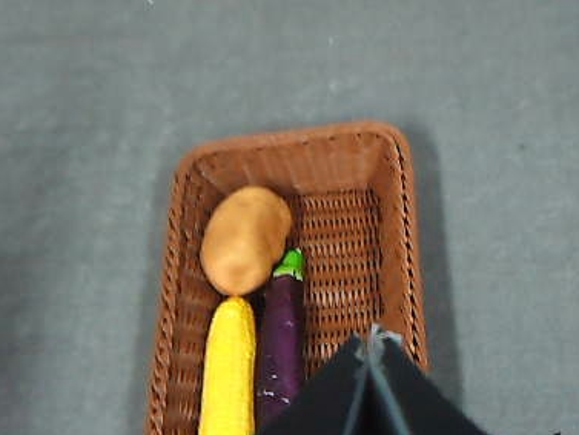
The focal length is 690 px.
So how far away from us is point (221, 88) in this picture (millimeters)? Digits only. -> 703
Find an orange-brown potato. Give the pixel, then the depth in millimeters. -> (246, 239), 532 millimetres
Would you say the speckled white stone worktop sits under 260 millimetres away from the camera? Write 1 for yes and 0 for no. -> Speckled white stone worktop not found
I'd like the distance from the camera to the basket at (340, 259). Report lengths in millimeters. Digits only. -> 572
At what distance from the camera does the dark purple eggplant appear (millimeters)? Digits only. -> 509
